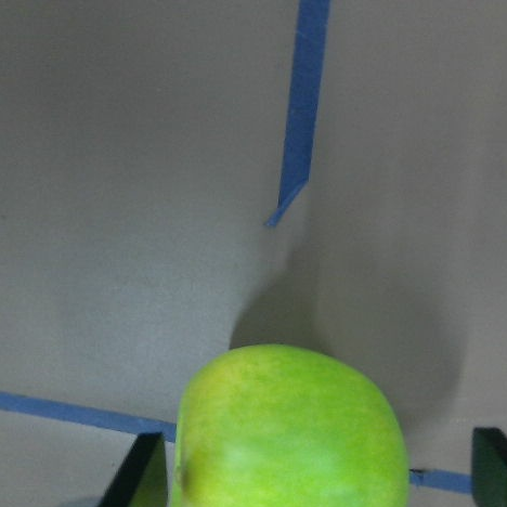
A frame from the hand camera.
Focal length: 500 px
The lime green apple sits 0.008 metres from the gripper's fingertips.
